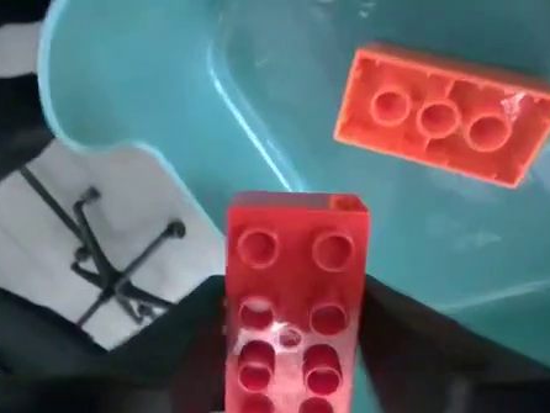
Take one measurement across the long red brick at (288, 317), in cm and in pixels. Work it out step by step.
Real size: about 3.0 cm
Endpoints: (227, 316), (359, 320)
Apparent size = sqrt((359 - 227)^2 + (320 - 316)^2) = 132 px
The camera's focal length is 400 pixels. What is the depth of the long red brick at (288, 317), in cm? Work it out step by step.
Distance = focal length * real size / apparent size = 400 * 3.0 / 132 = 9.1 cm
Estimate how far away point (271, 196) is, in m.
0.095
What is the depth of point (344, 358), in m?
0.093
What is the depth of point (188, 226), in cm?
154.8
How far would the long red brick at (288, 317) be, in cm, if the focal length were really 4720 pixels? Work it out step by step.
Distance = focal length * real size / apparent size = 4720 * 3.0 / 132 = 107.3 cm
